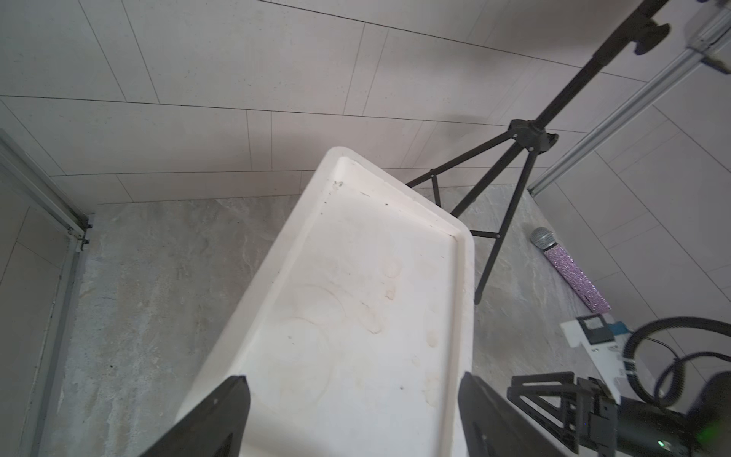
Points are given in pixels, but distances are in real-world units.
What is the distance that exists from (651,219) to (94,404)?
3.701 feet

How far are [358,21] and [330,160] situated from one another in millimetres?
216

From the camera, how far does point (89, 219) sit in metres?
0.453

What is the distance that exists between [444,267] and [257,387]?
205mm

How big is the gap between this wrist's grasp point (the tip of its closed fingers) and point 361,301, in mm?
133

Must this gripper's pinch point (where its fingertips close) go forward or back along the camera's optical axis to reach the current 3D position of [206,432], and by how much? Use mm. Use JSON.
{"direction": "back", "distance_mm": 25}

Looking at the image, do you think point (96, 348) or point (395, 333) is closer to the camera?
point (395, 333)

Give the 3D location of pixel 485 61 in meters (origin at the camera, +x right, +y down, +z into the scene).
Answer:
(0.228, -0.293, 0.446)

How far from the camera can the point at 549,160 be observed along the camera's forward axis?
76.0cm

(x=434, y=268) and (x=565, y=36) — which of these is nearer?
(x=434, y=268)

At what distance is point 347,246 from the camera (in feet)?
0.816

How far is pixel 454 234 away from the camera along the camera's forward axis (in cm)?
30.7

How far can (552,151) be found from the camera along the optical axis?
73.2 cm

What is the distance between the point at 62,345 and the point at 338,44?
1.795ft

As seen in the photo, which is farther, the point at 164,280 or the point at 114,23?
the point at 164,280

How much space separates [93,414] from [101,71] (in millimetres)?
401

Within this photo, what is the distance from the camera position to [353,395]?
0.193 metres

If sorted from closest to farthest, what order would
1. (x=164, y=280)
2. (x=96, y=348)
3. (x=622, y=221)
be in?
(x=96, y=348)
(x=164, y=280)
(x=622, y=221)

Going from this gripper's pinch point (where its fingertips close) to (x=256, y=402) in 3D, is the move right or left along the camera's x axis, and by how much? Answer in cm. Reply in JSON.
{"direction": "left", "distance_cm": 6.8}

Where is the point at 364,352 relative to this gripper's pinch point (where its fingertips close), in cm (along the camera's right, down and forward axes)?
(0.8, 3.6, 11.4)

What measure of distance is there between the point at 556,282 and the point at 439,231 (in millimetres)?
574

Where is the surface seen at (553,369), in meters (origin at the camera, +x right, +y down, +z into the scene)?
(0.421, 0.257, 0.539)

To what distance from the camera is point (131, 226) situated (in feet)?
1.463

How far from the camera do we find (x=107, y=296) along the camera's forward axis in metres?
0.388

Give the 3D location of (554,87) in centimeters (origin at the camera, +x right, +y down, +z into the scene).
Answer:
(42.5, -30.4, 54.2)

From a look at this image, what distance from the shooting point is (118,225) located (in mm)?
440

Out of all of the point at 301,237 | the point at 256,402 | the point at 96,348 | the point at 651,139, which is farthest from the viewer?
the point at 651,139
